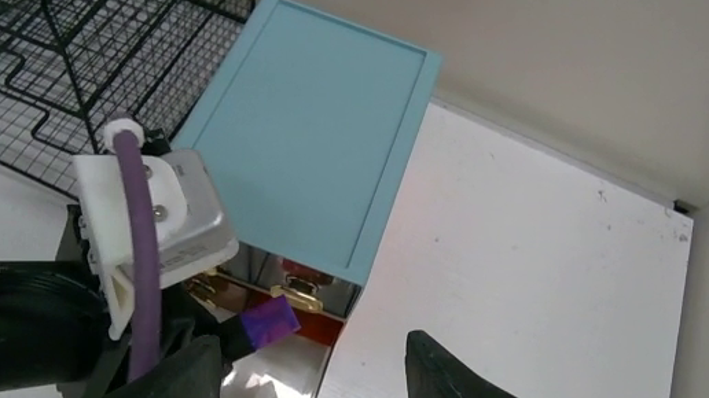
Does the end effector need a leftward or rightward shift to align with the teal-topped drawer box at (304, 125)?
Aligning the TCP with the teal-topped drawer box requires a shift to the left.

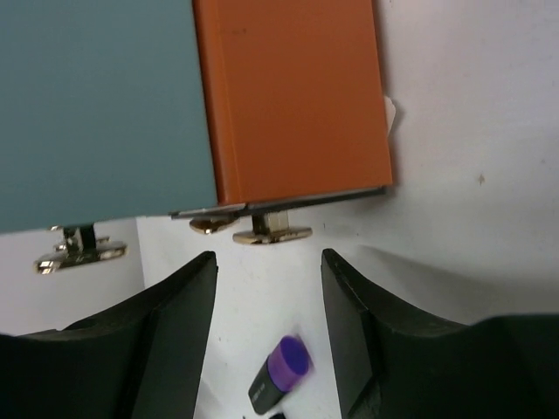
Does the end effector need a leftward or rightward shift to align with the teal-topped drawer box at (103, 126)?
Aligning the TCP with the teal-topped drawer box at (103, 126) requires a shift to the left.

